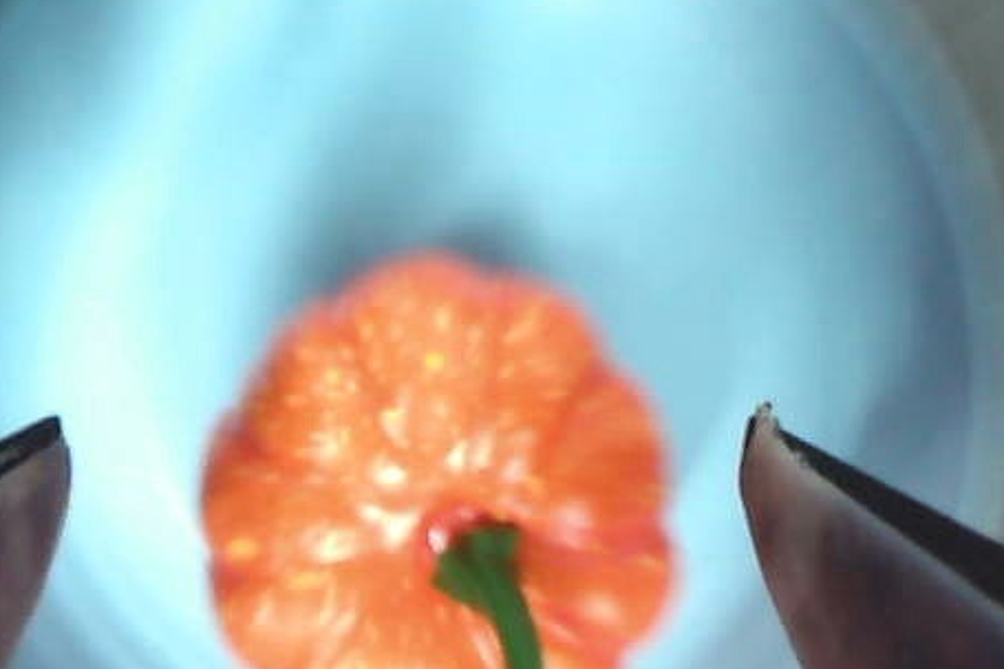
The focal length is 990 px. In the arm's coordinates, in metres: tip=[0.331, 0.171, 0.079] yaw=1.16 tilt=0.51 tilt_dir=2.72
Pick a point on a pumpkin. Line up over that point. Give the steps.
Pumpkin: pixel (442, 495)
Spot straight below the gripper: (406, 439)
Gap right in the image ~ 0.005 m
Gap up in the image ~ -0.008 m
Image right, in the arm's axes = (cos(yaw), sin(yaw)) = (cos(1.16), sin(1.16)) = (0.399, 0.917)
Image up, in the arm's axes = (-sin(yaw), cos(yaw)) = (-0.917, 0.399)
Move = gap right * image right + gap up * image up = 0.005 * (0.399, 0.917) + (-0.008) * (-0.917, 0.399) = (0.009, 0.001) m
Goal = tip + move = (0.331, 0.171) + (0.009, 0.001) = (0.340, 0.172) m
Length of the move = sqrt(0.009**2 + 0.001**2) = 0.009 m
Already lined up (within 0.02 m)? 0.009 < 0.02, so yes
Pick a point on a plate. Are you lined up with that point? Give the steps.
Plate: pixel (413, 58)
Spot straight below the gripper: (406, 439)
Gap right in the image ~ 0.000 m
Gap up in the image ~ 0.074 m
Image right, in the arm's axes = (cos(yaw), sin(yaw)) = (cos(1.16), sin(1.16)) = (0.399, 0.917)
Image up, in the arm's axes = (-sin(yaw), cos(yaw)) = (-0.917, 0.399)
Move = gap right * image right + gap up * image up = 0.000 * (0.399, 0.917) + 0.074 * (-0.917, 0.399) = (-0.068, 0.030) m
Goal = tip + move = (0.331, 0.171) + (-0.068, 0.030) = (0.263, 0.201) m
Length of the move = sqrt((-0.068)**2 + 0.030**2) = 0.074 m
Lined up (within 0.02 m)? 0.074 >= 0.02, so no
